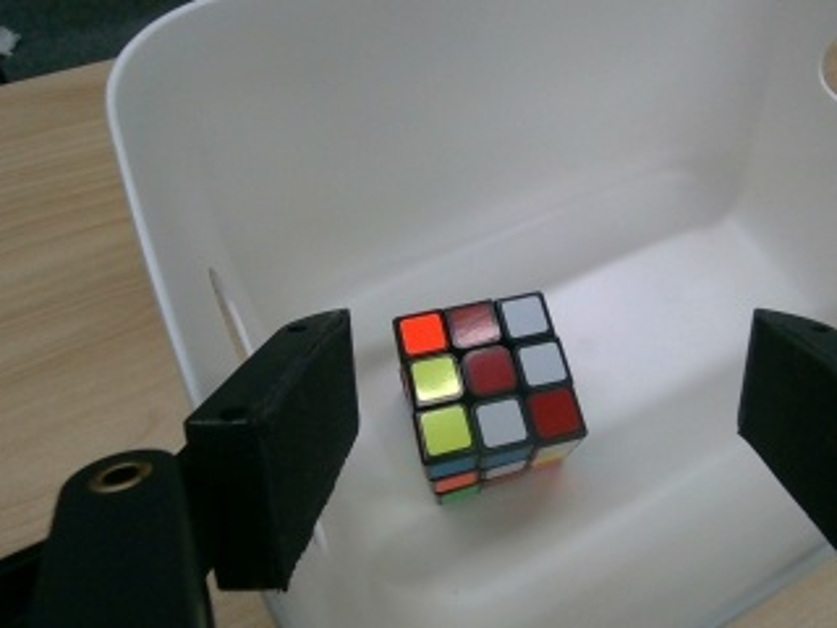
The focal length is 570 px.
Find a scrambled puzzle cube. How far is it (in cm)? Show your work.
Pixel: (500, 425)
Endpoints: (414, 412), (567, 369)
Span in the image = √((567 − 414)² + (412 − 369)²) = 159 px
Real span ≈ 5.4 cm
Depth = focal length × real span / span in the image = 570 × 5.4 / 159 = 19.4 cm
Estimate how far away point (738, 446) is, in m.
0.25
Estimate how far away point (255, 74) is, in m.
0.17
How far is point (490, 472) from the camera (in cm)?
20.6
